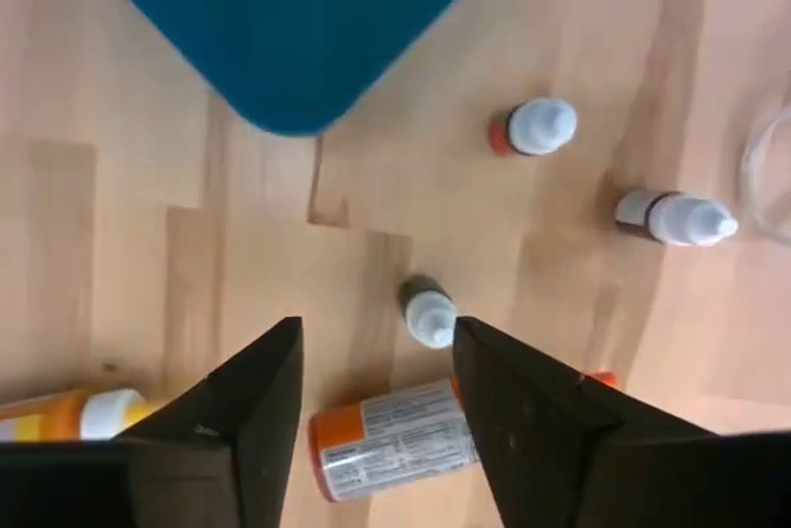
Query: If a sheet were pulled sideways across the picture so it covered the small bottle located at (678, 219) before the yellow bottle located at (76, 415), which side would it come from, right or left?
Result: Right.
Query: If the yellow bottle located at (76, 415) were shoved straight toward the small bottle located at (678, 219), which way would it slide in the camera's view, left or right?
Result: Right.
